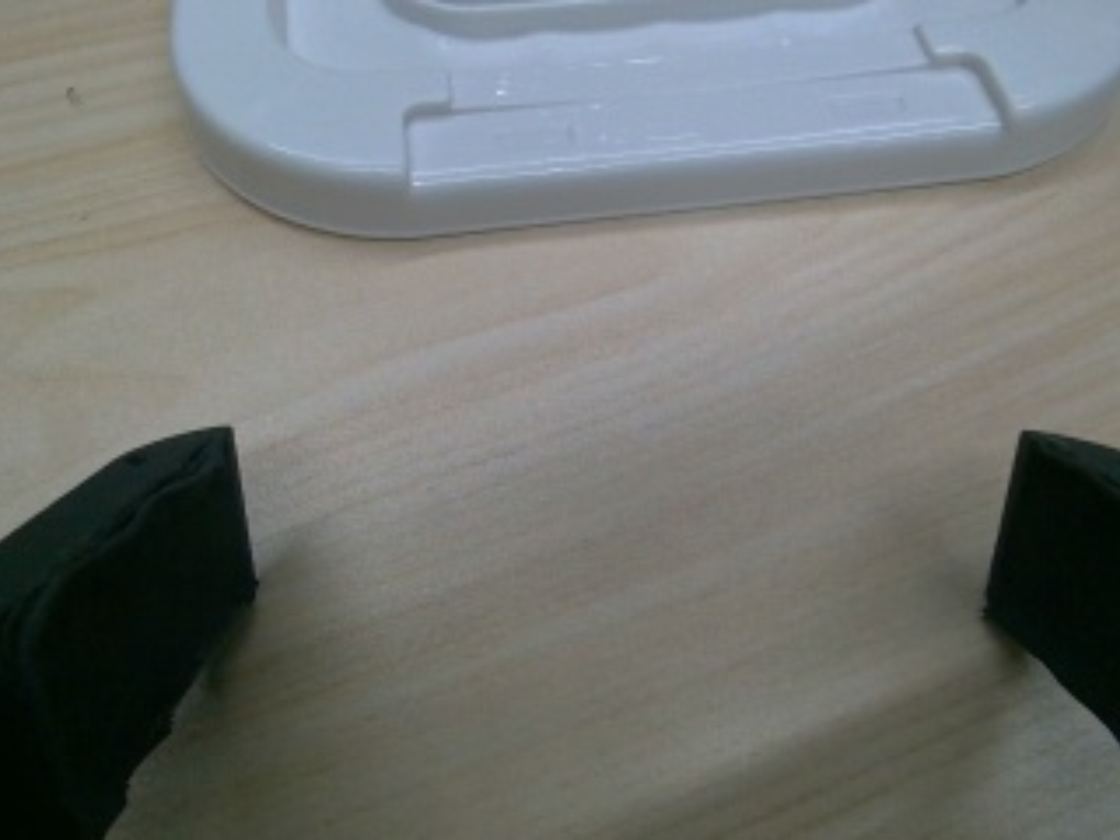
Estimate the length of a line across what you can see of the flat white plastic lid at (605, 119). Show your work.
True span: about 14.6 cm
Edge pixels: (194, 119), (1104, 119)
Apparent span = 1104 - 194 = 910 px
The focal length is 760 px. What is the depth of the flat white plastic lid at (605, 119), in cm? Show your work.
Depth = focal length * true span / apparent span = 760 * 14.6 / 910 = 12.2 cm
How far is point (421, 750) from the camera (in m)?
0.089
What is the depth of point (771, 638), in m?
0.094
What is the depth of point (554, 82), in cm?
12.3
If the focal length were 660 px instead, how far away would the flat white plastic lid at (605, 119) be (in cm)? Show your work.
Depth = focal length * true span / apparent span = 660 * 14.6 / 910 = 10.6 cm
